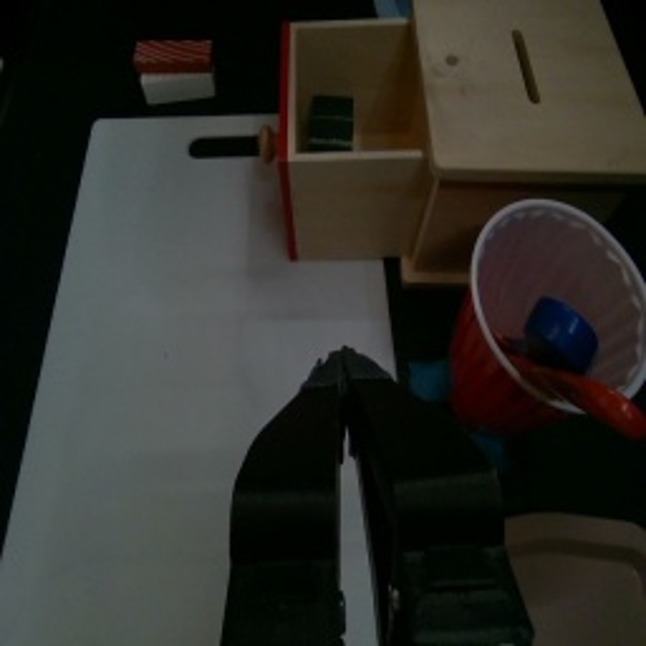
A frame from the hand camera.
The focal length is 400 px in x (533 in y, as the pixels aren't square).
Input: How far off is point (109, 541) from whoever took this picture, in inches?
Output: 9.6in
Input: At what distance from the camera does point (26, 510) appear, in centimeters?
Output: 24.7cm
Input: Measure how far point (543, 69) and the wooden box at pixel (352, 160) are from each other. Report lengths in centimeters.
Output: 14.2cm
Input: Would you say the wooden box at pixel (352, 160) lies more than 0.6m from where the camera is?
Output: No
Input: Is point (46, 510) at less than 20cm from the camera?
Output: No
